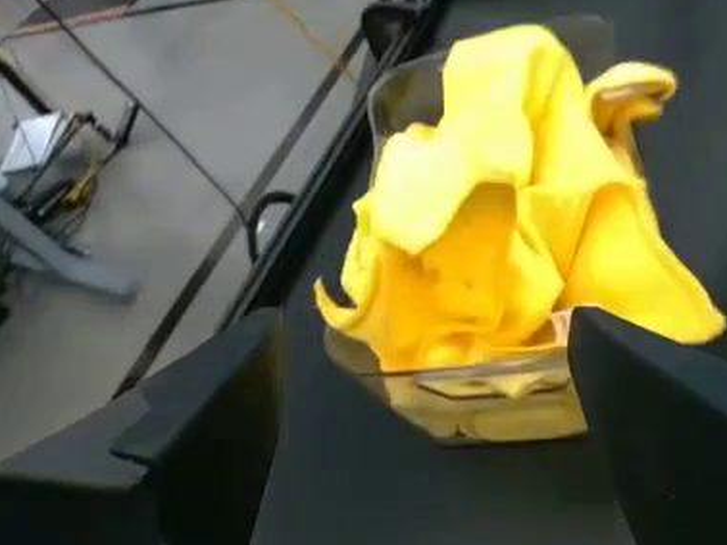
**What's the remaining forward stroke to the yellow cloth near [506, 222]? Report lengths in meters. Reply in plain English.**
The gripper's remaining advance to be level with the yellow cloth near [506, 222] is 0.153 meters.

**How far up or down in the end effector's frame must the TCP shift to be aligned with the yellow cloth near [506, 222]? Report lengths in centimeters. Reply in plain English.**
In the tool frame, the vertical correction needed to align with the yellow cloth near [506, 222] is 2.8 centimeters down.

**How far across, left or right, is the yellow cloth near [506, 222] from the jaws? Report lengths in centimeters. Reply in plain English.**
The left-right offset of the yellow cloth near [506, 222] with respect to the end effector is 4.6 centimeters right.

